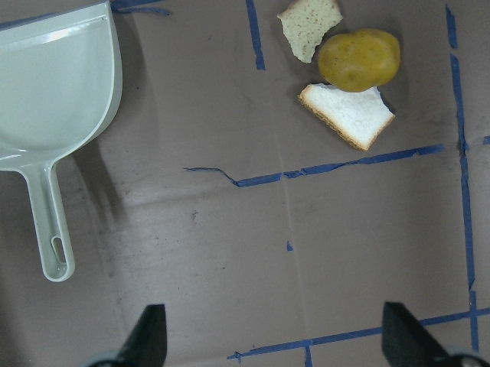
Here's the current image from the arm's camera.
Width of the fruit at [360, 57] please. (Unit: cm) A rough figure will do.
6 cm
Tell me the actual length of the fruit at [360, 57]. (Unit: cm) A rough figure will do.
9 cm
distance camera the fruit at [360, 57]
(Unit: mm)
382 mm
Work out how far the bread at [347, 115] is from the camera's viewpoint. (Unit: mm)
433 mm
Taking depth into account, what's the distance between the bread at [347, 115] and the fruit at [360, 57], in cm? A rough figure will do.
7 cm
